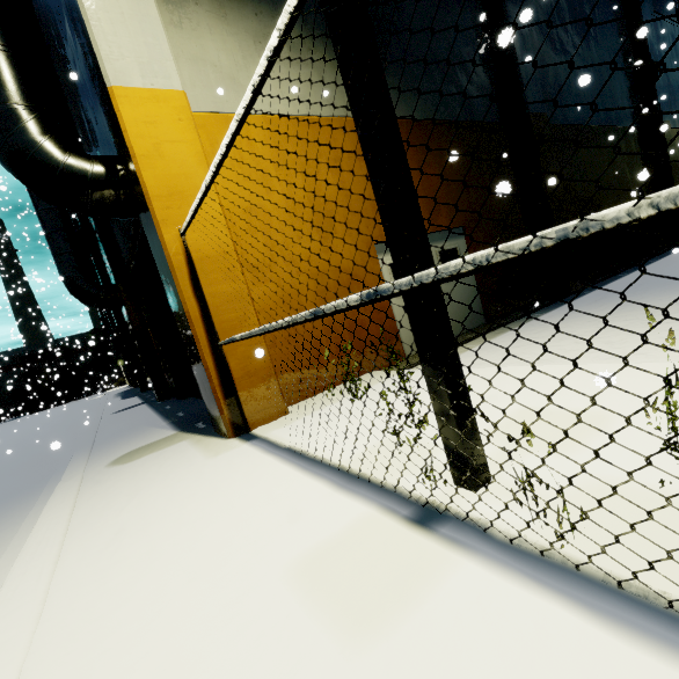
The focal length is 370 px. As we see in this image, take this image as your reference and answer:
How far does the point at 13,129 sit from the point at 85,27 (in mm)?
1790

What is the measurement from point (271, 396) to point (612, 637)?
4.90m

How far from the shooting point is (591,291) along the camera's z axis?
10.2m

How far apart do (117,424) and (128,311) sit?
4611 mm

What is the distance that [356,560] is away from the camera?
199 cm

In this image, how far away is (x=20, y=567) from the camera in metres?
3.11

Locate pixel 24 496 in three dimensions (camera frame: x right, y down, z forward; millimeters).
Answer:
(-5772, 2892, 6806)

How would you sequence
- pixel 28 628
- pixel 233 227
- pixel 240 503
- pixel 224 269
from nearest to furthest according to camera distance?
pixel 28 628, pixel 240 503, pixel 224 269, pixel 233 227

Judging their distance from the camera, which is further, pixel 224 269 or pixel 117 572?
pixel 224 269

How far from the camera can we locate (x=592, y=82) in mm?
13360

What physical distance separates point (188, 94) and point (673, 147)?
19.7m

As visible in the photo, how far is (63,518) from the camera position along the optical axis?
13.2 ft

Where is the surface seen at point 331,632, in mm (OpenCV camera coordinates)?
(-33, 1281, 1581)

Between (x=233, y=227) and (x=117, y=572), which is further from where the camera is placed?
(x=233, y=227)

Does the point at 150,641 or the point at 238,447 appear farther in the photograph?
the point at 238,447

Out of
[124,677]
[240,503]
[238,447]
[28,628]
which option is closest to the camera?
[124,677]

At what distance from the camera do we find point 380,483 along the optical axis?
2752 millimetres

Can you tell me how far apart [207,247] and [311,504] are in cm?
406

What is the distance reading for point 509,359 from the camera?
5.76 metres

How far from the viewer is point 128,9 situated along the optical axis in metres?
5.17

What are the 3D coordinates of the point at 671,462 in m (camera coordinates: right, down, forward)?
(1.86, 0.69, 2.02)

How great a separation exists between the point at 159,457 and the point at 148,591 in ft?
12.0

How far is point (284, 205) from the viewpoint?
666 cm
